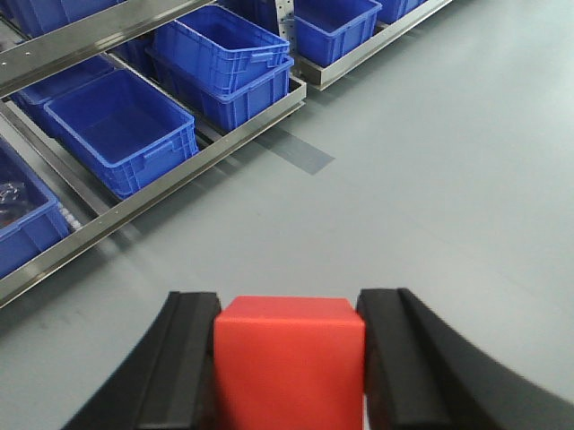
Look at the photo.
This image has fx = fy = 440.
Prompt: Where in the image can you see the red cube?
Response: (289, 363)

